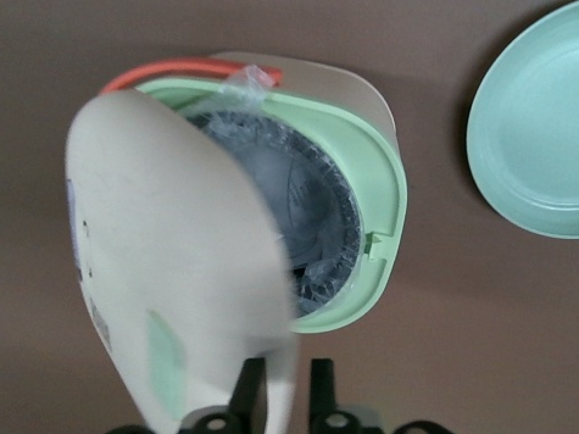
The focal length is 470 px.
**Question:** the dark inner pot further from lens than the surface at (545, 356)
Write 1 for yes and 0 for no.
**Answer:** 0

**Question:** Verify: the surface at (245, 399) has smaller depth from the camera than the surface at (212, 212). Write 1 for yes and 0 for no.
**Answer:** 1

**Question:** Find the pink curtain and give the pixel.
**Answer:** I can't see the pink curtain here.

